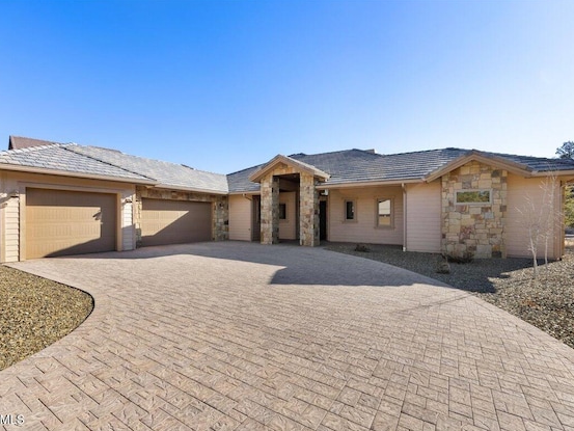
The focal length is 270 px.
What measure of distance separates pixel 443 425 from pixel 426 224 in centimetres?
1144

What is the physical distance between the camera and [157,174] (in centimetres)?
1487

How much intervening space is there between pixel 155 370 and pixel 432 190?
12.6 metres

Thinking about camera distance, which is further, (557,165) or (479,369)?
(557,165)

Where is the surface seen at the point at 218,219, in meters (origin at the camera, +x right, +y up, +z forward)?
(-4.49, -0.27, 17.34)

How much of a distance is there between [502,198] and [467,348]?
9.44m

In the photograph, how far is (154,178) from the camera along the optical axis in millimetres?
13717

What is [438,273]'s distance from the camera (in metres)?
8.11

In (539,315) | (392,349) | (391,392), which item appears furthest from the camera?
(539,315)

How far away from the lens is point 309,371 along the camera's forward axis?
2.84 meters

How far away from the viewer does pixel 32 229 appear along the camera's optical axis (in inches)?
374

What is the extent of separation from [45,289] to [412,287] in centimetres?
834

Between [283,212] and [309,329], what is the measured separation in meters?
14.8

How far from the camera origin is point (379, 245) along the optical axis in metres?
14.7

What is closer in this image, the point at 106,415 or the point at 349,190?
the point at 106,415

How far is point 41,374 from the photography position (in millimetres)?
2715

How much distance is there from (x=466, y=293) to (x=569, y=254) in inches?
356

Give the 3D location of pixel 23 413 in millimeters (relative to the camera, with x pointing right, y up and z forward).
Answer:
(-2185, -1640, 2153)

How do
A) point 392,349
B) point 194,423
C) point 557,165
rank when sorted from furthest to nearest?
1. point 557,165
2. point 392,349
3. point 194,423

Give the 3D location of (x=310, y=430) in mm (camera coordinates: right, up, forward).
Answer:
(176, -1626, 2019)

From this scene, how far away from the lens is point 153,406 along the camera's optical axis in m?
2.27

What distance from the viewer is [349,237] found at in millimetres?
16128

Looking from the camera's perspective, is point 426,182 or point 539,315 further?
point 426,182
